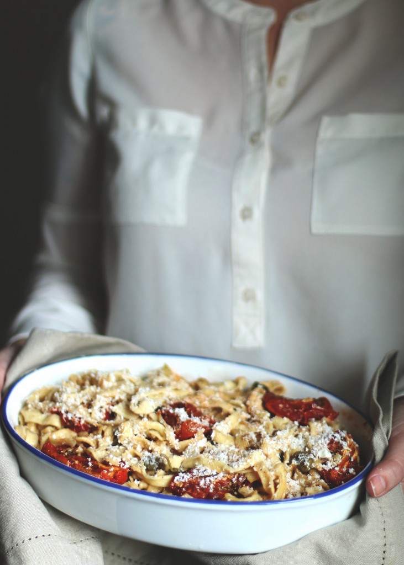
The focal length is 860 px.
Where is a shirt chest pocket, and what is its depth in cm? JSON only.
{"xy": [359, 175], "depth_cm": 84.5}
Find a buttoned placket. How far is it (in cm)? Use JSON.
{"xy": [258, 164], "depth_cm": 87.5}
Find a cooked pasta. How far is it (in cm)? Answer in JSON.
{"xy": [190, 436], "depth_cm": 66.6}
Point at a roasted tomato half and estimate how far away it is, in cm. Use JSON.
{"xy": [85, 464], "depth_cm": 63.2}
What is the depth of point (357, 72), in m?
0.871
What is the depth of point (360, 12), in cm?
88.0
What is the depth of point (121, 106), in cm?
94.6
